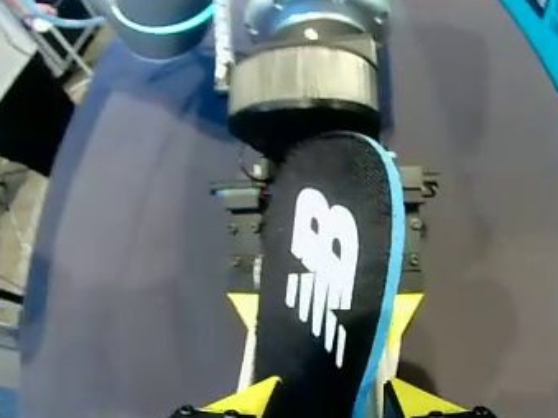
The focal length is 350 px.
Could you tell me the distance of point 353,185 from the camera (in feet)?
0.376

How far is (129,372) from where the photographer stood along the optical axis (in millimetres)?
264

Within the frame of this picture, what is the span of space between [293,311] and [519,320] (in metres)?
0.179

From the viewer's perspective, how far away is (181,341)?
262mm

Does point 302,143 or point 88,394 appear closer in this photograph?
point 302,143

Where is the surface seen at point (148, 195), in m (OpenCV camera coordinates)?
(-0.134, -0.017, 0.339)

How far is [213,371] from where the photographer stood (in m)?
0.244

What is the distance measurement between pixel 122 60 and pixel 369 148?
543 millimetres

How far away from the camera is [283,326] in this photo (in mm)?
134

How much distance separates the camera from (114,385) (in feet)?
0.862

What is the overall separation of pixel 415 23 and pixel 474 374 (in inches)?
14.84

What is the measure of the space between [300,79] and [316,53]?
1.3 centimetres

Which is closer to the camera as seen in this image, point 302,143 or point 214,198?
point 302,143

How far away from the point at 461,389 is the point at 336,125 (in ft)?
0.623

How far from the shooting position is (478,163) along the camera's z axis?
254mm

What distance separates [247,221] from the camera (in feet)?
0.686

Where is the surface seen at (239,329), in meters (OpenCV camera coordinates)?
(-0.032, 0.091, 0.252)

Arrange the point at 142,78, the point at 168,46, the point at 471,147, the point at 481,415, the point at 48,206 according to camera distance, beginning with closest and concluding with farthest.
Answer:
the point at 481,415
the point at 471,147
the point at 168,46
the point at 48,206
the point at 142,78

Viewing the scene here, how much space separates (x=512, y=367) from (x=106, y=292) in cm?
35.8

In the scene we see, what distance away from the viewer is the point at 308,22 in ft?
0.583

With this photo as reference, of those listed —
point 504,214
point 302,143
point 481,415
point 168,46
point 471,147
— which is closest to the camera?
point 481,415

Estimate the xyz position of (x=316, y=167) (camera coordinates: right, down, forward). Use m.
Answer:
(0.014, -0.016, 0.131)

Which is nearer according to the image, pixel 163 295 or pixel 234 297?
pixel 234 297
